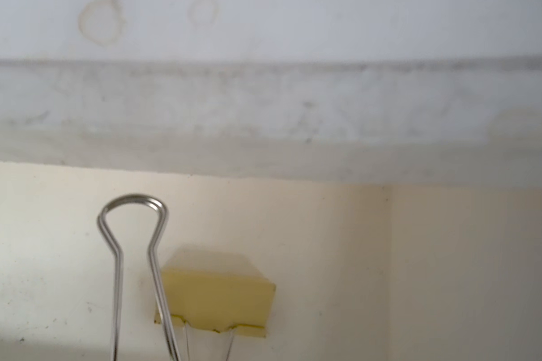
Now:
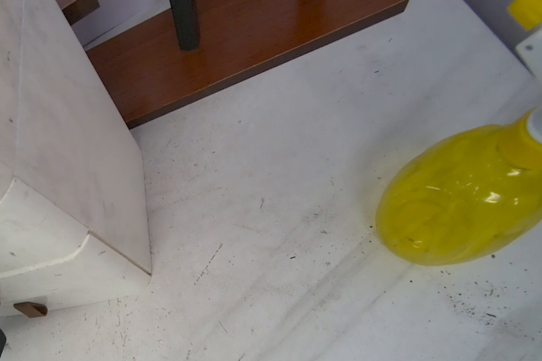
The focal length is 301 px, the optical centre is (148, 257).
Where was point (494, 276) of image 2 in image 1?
out of view
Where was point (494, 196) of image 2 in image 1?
out of view
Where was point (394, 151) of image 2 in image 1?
out of view
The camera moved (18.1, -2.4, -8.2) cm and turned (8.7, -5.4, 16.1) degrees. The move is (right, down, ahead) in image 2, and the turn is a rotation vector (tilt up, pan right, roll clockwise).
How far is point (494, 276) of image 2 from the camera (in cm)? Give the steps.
In image 1: out of view, so can't triangulate
Estimated depth ≈ 26.4 cm
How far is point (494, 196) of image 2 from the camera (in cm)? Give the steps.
In image 1: out of view, so can't triangulate
Estimated depth ≈ 19.5 cm
